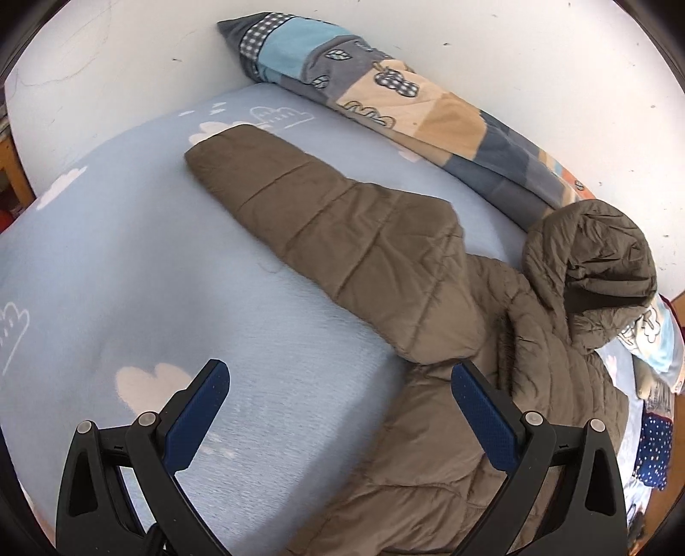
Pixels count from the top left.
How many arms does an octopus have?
Eight arms
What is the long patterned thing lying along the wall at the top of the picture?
It is a patchwork-patterned piece of bedding in blue, grey and tan.
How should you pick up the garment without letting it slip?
Pinch a thick fold of the fabric firmly between your fingers and lift slowly so it doesn't snag.
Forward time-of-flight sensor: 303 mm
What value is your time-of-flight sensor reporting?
303 mm
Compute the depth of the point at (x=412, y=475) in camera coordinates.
Its depth is about 14.8 centimetres.
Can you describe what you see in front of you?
A brown quilted garment with a hood and an outstretched sleeve lies on light blue bedding with white cloud shapes, next to a white wall, with my two gripper fingers in the foreground.
